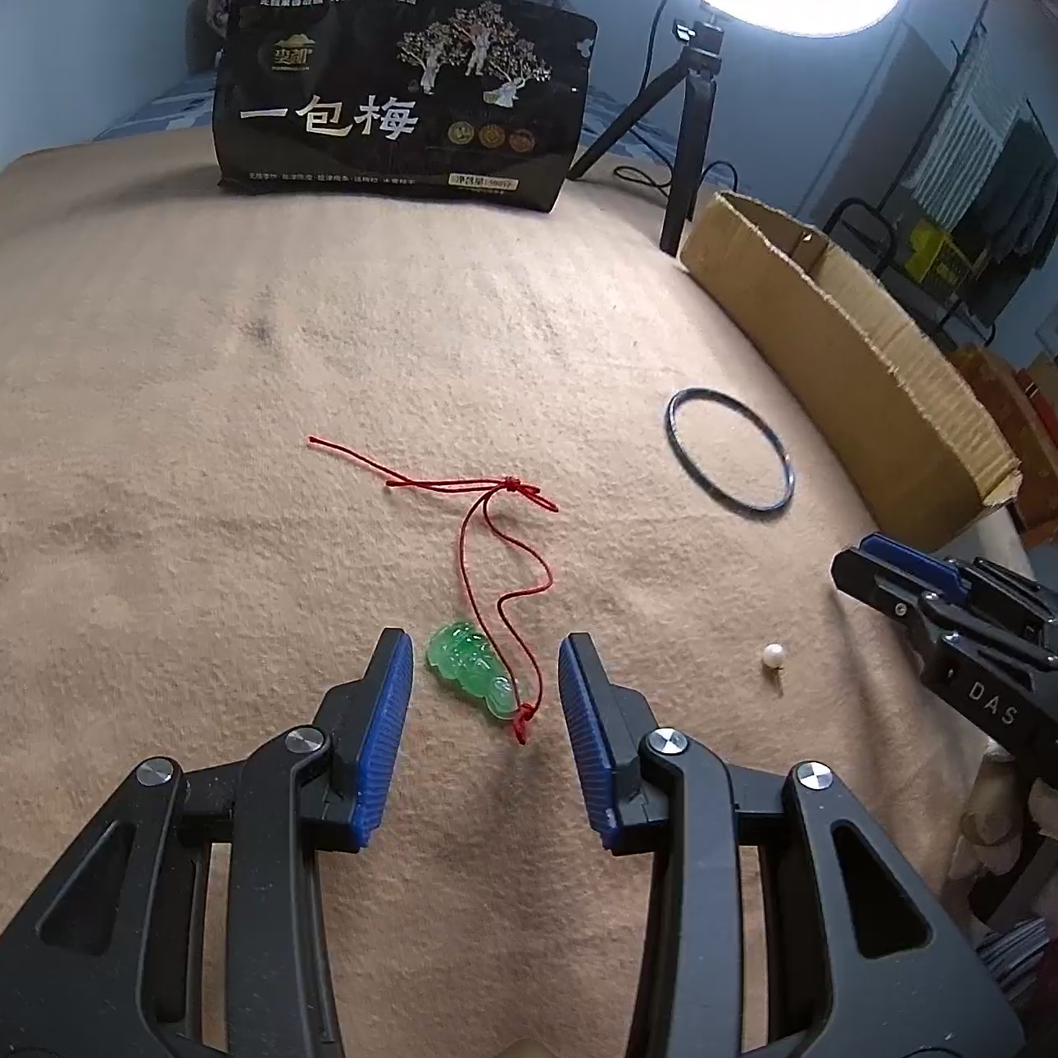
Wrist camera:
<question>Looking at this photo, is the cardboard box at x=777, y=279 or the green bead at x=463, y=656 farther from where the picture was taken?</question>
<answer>the cardboard box</answer>
